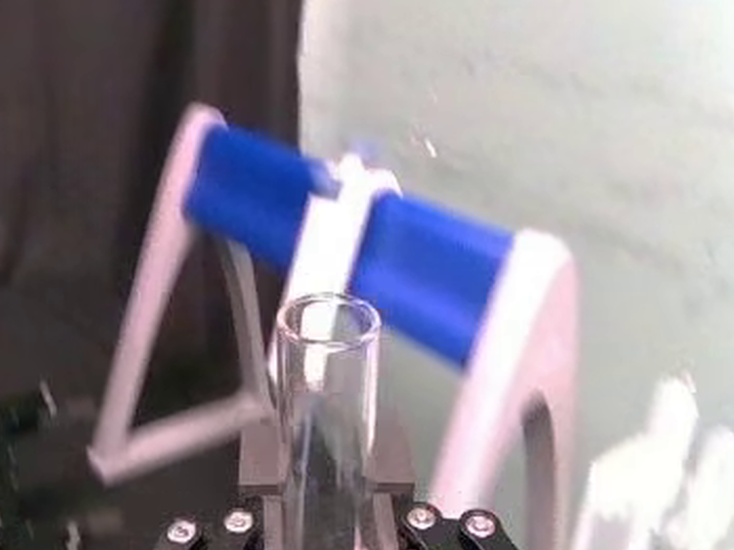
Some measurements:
what is distance of the spot at pixel (273, 19) to the camera
In mm, please. Use a full sentence.
The distance from the camera to the spot at pixel (273, 19) comes out to 918 mm.

From where the camera stands, is the spot at pixel (678, 255) or the spot at pixel (225, 137) closer? Use a full sentence.
The nearer to the camera, of the spot at pixel (678, 255) and the spot at pixel (225, 137), is the spot at pixel (225, 137).

I want to know how far the spot at pixel (118, 412) is from the camera. In mm, please. Use a full sentence.
Seen from the camera, the spot at pixel (118, 412) lies at a depth of 613 mm.

What is the distance between the camera and the spot at pixel (638, 166)? In mm, please. Use a full sentence.
Seen from the camera, the spot at pixel (638, 166) lies at a depth of 774 mm.

Less than 360 mm between the lens and the spot at pixel (718, 26)? Reply YES or NO.
NO

Find the depth of the spot at pixel (730, 225). In mm, please. Use a full sentence.
From the viewpoint of this photo, the spot at pixel (730, 225) is 734 mm away.

What is the direct line distance between the spot at pixel (678, 255) and the spot at pixel (273, 19)? In mm, please. Use a full sentence.
The spot at pixel (678, 255) and the spot at pixel (273, 19) sit about 488 mm from each other.

